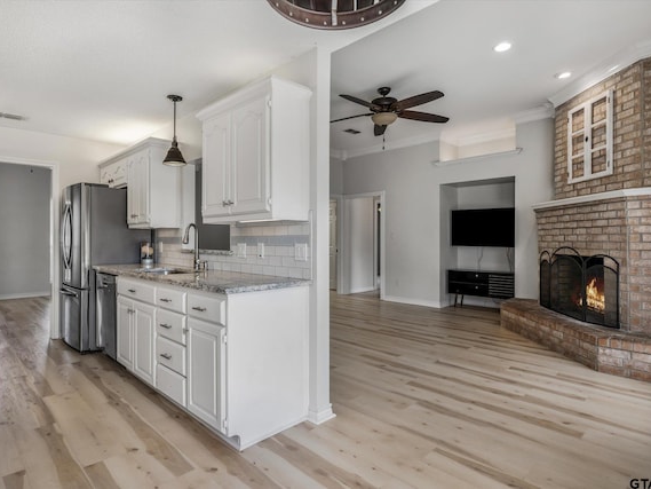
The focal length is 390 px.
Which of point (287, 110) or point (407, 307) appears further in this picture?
point (407, 307)

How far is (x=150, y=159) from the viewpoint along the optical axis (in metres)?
3.95

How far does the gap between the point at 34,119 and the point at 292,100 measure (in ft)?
11.2

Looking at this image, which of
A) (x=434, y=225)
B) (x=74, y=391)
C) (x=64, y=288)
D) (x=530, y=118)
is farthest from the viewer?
(x=434, y=225)

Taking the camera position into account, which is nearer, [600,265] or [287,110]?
[287,110]

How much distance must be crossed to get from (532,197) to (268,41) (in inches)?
171

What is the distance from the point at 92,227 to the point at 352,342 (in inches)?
121

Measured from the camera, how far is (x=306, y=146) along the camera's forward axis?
2.62 metres

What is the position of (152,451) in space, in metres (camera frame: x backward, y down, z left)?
(-2.13, 1.15, 0.96)

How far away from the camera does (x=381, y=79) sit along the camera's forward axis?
3955mm

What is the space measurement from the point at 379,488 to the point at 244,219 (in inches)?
69.6

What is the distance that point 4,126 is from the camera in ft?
14.4

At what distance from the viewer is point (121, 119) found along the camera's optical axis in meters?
4.24

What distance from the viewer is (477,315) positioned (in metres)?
5.82

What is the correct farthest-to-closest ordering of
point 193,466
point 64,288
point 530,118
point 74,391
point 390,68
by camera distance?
point 530,118, point 64,288, point 390,68, point 74,391, point 193,466

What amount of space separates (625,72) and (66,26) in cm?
471

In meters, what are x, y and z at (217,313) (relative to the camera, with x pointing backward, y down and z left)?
(-2.18, 0.39, 0.61)

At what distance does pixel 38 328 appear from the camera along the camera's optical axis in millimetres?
5140

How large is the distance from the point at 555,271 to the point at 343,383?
10.0 ft

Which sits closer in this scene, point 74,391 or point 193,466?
point 193,466

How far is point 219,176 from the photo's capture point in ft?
9.37

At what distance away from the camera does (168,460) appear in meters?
2.05

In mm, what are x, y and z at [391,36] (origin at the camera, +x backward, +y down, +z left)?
(-3097, -1659, -527)
